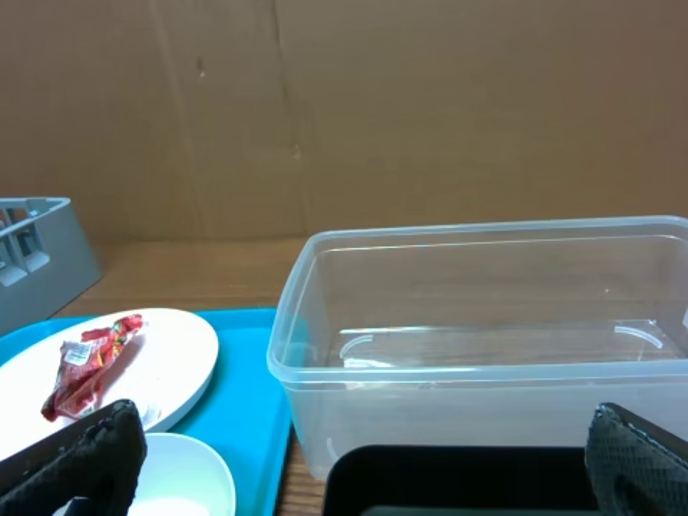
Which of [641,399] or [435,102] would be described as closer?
[641,399]

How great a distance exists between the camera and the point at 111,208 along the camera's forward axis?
67.3 centimetres

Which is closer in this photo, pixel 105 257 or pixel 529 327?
pixel 529 327

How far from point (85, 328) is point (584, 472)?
0.424 metres

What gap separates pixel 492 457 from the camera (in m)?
0.250

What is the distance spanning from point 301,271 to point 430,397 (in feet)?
0.457

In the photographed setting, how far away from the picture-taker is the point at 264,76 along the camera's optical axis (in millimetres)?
556

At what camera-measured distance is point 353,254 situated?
405mm

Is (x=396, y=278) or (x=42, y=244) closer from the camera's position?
(x=396, y=278)

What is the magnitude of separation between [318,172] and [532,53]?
28.6 cm

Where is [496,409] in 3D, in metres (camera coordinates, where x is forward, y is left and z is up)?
(0.249, -0.083, -0.082)

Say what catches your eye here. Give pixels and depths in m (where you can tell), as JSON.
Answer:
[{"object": "clear tub", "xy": [538, 330]}, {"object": "white plate", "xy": [174, 351], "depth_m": 0.421}, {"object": "grey-white bowl", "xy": [195, 466], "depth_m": 0.271}, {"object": "red wrapper", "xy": [91, 364], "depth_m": 0.389}, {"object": "black tray", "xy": [483, 480], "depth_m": 0.257}]

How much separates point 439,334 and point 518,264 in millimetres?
93

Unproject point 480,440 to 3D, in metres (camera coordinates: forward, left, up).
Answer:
(0.266, -0.080, -0.106)

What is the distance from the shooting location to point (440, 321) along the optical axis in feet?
1.405

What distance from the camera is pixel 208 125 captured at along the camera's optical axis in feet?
1.949

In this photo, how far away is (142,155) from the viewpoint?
0.626 m

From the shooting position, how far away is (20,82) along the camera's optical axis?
1.973 ft
